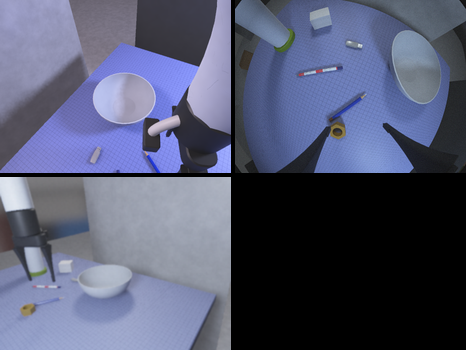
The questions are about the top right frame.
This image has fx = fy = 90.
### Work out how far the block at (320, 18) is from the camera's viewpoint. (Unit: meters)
Its depth is about 0.180 m.

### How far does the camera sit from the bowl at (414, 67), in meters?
0.222 m or so.

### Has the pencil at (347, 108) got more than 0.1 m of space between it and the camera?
yes

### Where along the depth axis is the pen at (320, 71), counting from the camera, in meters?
The depth is 0.208 m.

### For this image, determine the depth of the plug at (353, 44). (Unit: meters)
Close to 0.213 m.

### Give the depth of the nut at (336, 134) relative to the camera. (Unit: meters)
Somewhere near 0.200 m.

